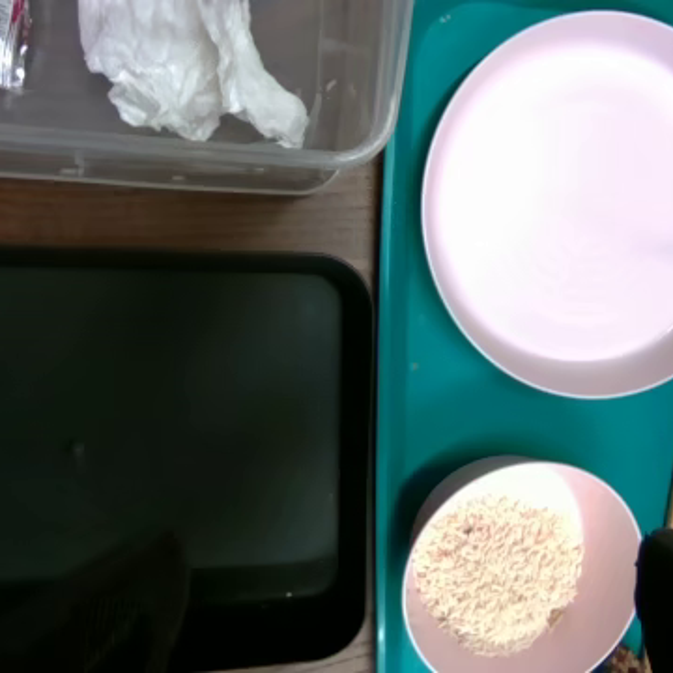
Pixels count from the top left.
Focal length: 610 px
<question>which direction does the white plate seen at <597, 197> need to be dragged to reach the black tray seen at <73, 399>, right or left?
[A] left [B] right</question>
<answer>[A]</answer>
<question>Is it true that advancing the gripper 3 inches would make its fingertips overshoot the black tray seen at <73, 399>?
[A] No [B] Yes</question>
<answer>[A]</answer>
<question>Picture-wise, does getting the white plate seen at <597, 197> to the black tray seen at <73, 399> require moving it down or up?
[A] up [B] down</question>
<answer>[B]</answer>
